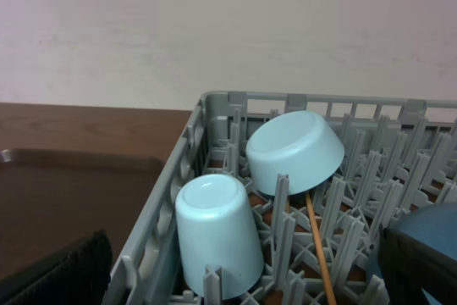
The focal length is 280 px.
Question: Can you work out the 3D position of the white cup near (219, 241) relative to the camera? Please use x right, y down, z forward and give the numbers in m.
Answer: (-0.014, 0.066, 0.201)

